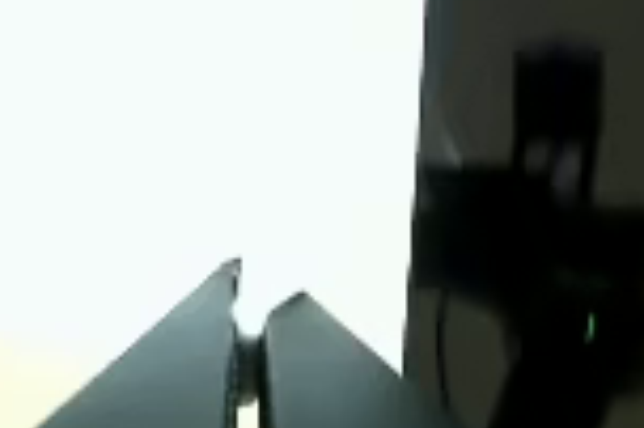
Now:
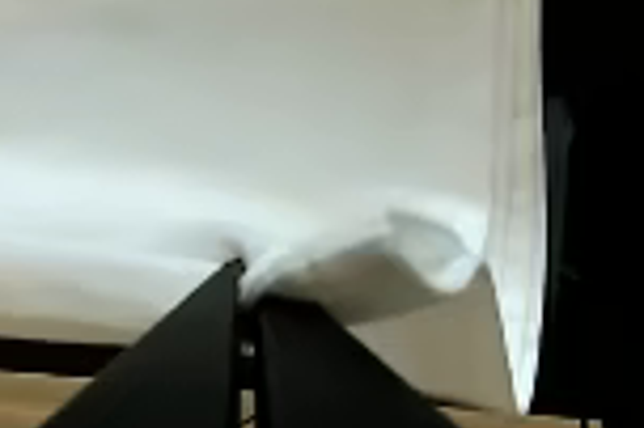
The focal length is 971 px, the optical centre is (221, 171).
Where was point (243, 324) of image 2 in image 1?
on the gripper
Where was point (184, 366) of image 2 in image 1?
on the gripper
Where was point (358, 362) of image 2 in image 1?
on the gripper
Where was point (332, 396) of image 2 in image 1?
on the gripper
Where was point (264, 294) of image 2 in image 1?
on the gripper
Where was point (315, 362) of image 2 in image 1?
on the gripper
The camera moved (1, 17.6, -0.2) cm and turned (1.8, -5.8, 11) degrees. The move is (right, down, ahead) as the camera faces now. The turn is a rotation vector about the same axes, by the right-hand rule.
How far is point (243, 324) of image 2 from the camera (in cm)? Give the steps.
Same point in image 1: it moves with the camera, so can't triangulate
Depth by eye ≈ 14.1 cm
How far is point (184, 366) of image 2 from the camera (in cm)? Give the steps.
Same point in image 1: it moves with the camera, so can't triangulate
Depth by eye ≈ 12.3 cm
